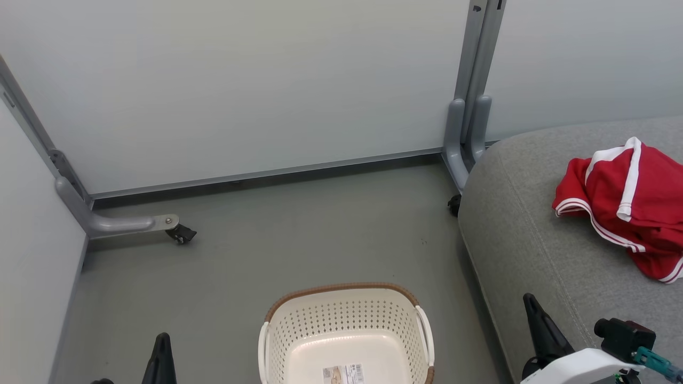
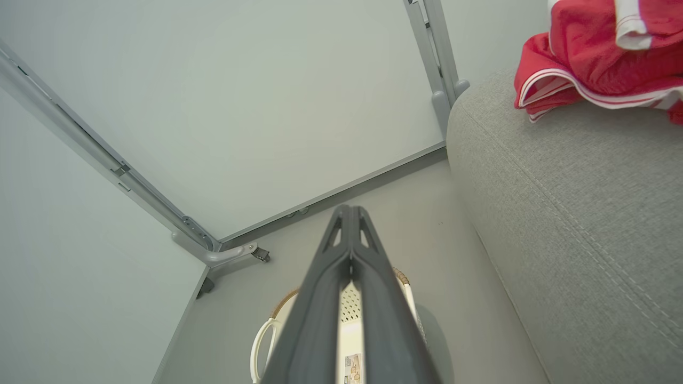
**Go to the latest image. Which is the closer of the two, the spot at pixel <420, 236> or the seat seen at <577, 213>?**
seat seen at <577, 213>

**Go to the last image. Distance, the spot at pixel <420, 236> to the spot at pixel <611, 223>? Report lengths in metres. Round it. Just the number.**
0.51

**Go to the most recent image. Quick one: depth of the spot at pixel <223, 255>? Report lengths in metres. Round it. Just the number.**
0.92

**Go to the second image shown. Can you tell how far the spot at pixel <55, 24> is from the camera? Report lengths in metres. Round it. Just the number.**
0.61

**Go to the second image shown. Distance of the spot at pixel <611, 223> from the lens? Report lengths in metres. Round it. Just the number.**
0.19

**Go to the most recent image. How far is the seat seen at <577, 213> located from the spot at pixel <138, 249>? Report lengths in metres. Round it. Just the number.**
0.95

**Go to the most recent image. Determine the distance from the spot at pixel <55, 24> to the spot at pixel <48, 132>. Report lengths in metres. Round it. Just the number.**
0.27

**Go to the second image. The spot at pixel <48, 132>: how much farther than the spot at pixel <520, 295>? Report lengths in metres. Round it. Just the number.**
0.33

